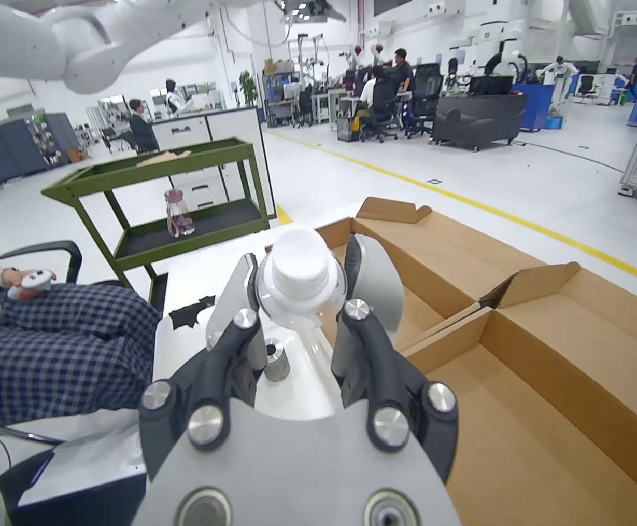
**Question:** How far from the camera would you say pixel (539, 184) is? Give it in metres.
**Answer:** 2.252 metres

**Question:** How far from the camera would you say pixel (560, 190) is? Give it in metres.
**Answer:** 2.120 metres

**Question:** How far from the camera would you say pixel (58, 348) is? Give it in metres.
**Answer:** 0.482 metres

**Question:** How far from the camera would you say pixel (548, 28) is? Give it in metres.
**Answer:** 4.218 metres

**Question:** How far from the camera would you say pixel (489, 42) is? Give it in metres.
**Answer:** 2.939 metres

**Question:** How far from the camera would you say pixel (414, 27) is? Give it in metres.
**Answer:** 5.378 metres

